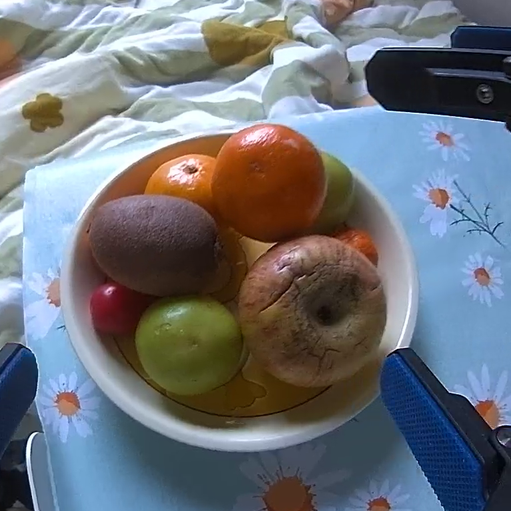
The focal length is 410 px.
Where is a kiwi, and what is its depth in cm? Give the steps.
Position in the image: (157, 245)
Endpoints: (89, 246), (220, 246)
Span in pixels = 220 - 89 = 131 px
True span ≈ 6.3 cm
Depth = focal length × true span / span in pixels = 410 × 6.3 / 131 = 19.7 cm
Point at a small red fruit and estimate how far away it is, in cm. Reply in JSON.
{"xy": [114, 307], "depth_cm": 20.5}
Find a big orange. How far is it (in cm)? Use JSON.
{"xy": [267, 182], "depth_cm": 18.5}
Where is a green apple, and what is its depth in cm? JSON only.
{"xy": [191, 347], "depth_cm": 17.5}
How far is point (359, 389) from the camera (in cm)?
18.0
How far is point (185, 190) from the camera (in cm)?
22.2
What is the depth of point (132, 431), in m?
0.199
